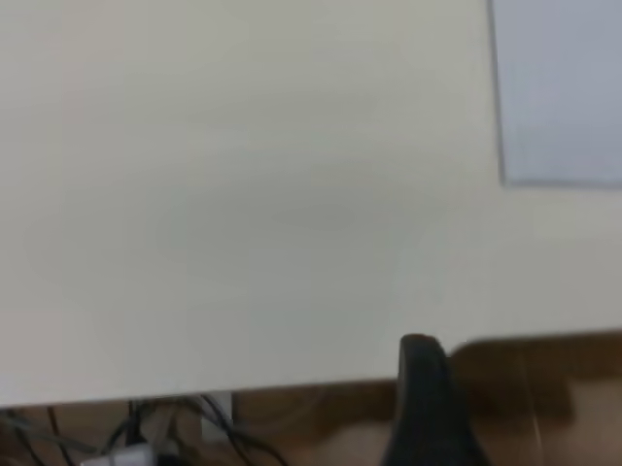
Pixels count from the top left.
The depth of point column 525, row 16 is 54.4 centimeters.
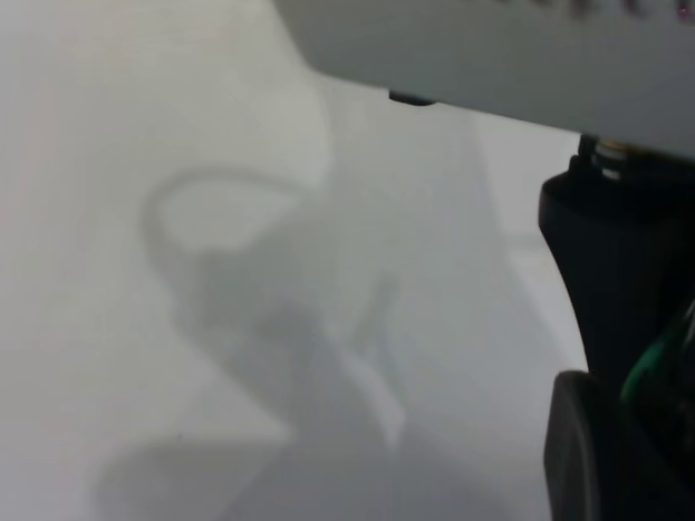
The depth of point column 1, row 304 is 23.6 centimeters.
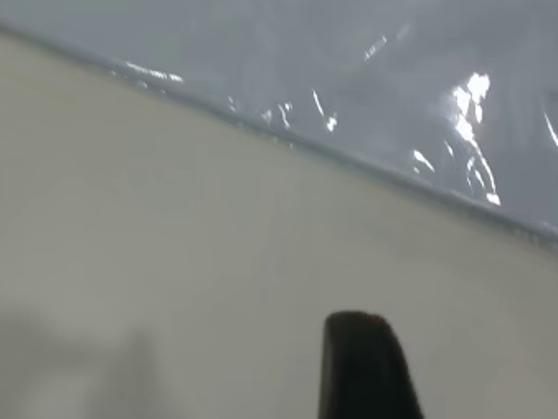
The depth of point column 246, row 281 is 40.5 centimeters.
